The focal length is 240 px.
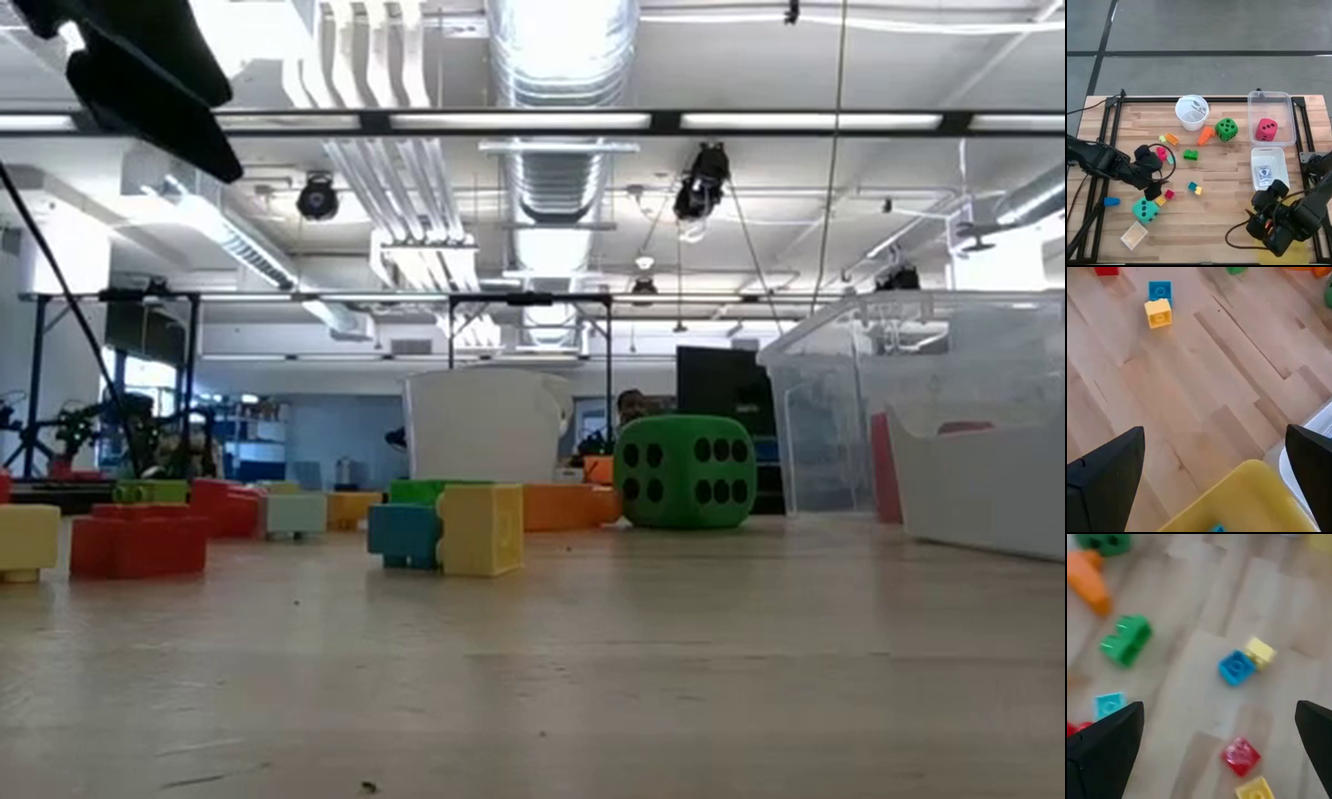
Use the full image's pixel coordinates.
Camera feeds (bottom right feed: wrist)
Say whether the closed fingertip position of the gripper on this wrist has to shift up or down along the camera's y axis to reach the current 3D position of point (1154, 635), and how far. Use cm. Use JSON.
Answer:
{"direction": "up", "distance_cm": 6.2}

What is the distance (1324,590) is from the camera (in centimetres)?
35.7

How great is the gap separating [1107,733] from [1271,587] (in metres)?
0.344

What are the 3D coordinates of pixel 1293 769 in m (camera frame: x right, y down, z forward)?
(0.106, 0.116, 0.267)

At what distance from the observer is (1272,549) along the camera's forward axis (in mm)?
383

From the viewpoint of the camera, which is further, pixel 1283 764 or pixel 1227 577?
pixel 1227 577

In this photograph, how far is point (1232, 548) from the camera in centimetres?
38.1

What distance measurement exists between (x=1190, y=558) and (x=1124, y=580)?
0.107 m

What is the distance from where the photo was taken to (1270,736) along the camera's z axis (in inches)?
11.01

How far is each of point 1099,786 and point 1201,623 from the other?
0.281 metres

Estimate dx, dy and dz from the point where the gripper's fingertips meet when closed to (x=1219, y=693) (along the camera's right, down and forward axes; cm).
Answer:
(1.5, 1.3, 18.7)

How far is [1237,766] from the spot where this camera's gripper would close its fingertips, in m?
0.168

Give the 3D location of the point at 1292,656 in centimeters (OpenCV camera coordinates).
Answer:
(12.4, -1.3, 31.7)

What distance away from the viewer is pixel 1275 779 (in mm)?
263

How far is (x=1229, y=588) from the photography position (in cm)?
35.4

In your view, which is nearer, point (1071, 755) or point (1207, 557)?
point (1071, 755)

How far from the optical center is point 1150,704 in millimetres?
290

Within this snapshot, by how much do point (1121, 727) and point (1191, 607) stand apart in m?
0.279

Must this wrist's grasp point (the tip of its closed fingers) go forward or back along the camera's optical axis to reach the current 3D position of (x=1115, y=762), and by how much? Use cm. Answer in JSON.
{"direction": "back", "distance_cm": 3.0}

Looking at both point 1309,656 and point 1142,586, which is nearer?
point 1309,656

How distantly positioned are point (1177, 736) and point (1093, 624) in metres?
0.191

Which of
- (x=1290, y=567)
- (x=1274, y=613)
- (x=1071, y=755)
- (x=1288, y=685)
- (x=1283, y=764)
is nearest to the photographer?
(x=1071, y=755)

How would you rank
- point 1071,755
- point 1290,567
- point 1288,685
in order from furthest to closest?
point 1290,567 → point 1288,685 → point 1071,755

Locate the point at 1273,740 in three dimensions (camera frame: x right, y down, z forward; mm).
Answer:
(87, 87, 278)

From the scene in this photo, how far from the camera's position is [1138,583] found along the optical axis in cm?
35.3

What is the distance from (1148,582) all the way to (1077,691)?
0.602ft

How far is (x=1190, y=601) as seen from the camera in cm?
34.4
